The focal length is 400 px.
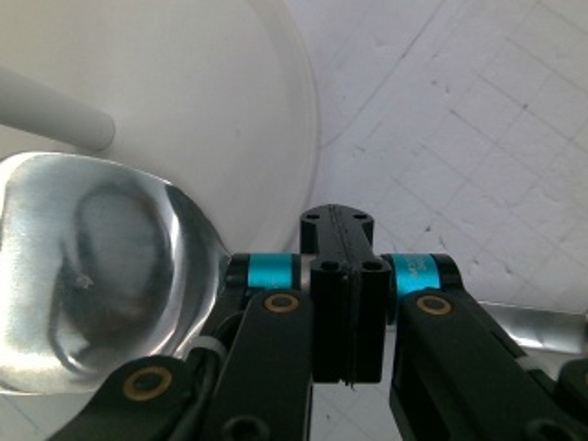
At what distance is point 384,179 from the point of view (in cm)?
18.0

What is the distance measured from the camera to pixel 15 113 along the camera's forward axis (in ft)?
0.440

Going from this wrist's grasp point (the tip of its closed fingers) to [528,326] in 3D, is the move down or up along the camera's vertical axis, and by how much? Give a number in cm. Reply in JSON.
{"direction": "down", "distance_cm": 3.5}

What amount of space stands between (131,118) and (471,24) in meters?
0.159

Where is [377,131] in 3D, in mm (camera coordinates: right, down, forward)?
(38, -40, 180)

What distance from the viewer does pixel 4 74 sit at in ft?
0.425

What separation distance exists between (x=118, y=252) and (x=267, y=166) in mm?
73

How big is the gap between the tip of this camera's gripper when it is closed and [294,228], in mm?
68

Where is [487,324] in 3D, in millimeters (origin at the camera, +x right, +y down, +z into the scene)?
(32, 17, 65)

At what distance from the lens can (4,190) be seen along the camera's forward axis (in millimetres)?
159

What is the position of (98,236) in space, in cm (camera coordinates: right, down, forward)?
(-8.1, 0.6, 16.5)

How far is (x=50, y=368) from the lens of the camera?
0.160 meters

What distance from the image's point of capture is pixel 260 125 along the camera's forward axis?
178 mm

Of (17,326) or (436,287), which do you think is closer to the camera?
(436,287)

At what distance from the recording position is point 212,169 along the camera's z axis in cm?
18.1

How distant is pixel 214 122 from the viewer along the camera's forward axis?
18.0 centimetres

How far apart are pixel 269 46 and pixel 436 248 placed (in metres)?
0.117

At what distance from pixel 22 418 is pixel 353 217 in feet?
0.726

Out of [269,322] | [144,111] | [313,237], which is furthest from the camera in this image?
[144,111]

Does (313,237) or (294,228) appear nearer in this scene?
(313,237)

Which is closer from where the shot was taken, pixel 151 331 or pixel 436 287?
pixel 436 287

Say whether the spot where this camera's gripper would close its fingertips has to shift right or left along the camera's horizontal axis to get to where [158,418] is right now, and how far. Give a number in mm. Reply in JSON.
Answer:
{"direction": "left", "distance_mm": 26}

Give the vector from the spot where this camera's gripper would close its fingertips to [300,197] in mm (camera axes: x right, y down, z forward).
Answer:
(-7, -18, 64)

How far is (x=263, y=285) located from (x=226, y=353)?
16 millimetres

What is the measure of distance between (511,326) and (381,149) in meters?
0.092

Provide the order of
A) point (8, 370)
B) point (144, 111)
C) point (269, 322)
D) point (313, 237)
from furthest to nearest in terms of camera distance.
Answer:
point (144, 111) → point (8, 370) → point (313, 237) → point (269, 322)

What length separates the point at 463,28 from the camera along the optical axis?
0.571ft
